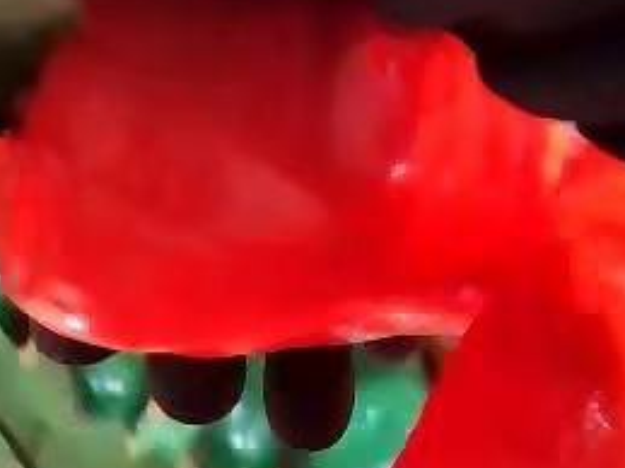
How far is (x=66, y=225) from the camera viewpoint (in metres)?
0.071

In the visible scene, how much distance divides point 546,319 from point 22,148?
0.052 m

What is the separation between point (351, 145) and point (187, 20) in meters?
0.018

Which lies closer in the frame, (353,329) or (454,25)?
(454,25)

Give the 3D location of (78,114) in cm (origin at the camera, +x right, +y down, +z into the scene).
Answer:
(-2.2, -1.1, 7.0)

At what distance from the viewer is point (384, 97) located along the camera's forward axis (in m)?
0.071

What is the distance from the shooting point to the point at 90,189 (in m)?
0.070

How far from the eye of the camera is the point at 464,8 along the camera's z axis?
5.5 cm

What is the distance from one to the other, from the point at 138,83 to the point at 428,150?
0.028m

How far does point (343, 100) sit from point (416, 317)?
24 millimetres

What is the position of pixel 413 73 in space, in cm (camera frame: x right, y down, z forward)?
(0.9, -1.4, 7.1)

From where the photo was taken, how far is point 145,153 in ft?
0.227

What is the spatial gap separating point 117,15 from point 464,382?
0.045 metres

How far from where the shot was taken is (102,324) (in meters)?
0.073

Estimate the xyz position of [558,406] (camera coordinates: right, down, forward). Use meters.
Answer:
(0.021, 0.014, 0.060)

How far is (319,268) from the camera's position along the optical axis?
7.1 centimetres

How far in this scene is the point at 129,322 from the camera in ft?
0.239

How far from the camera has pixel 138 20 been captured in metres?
0.068
